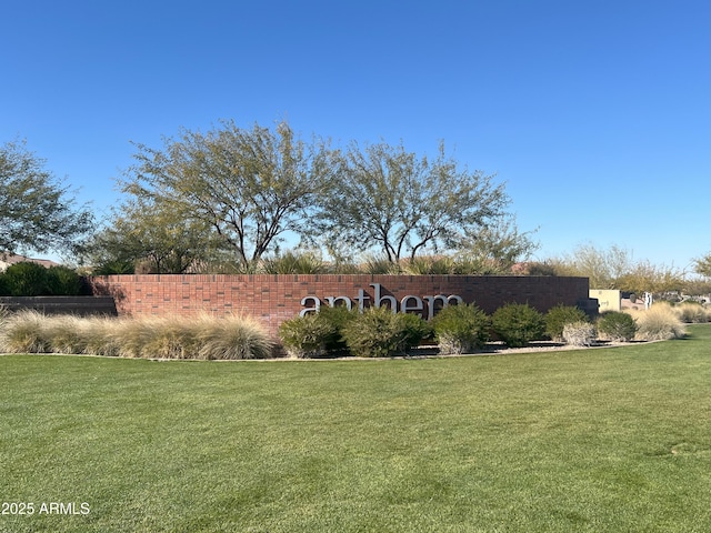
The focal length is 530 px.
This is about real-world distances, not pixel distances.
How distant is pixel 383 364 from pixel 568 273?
66.1 feet

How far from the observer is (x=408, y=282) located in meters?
13.9

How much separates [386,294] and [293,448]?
9067 mm

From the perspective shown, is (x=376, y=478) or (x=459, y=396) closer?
(x=376, y=478)

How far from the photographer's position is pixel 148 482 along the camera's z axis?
407cm

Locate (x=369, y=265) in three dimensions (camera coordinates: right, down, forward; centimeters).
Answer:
(41, -2, 1572)

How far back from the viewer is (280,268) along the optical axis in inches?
562

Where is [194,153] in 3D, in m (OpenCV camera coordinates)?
(-5.51, -3.87, 18.17)

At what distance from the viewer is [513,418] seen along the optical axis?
5.99 meters

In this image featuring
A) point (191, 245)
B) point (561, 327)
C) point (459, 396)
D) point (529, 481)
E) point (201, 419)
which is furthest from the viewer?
point (191, 245)

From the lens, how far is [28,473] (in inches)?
168

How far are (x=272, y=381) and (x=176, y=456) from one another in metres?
3.64

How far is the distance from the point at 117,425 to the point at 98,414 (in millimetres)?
648

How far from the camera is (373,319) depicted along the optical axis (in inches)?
453

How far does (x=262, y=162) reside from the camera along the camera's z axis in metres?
18.3

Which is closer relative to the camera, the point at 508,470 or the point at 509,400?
the point at 508,470

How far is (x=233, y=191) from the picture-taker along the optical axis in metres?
18.5

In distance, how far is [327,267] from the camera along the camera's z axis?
15.3m

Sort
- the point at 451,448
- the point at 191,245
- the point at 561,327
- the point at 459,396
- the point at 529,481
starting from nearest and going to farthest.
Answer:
the point at 529,481, the point at 451,448, the point at 459,396, the point at 561,327, the point at 191,245

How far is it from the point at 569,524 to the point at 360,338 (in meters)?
7.90

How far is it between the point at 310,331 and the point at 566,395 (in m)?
5.58

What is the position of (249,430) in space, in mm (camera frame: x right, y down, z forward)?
(-1098, 1696, 5484)

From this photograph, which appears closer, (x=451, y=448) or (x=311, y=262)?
(x=451, y=448)
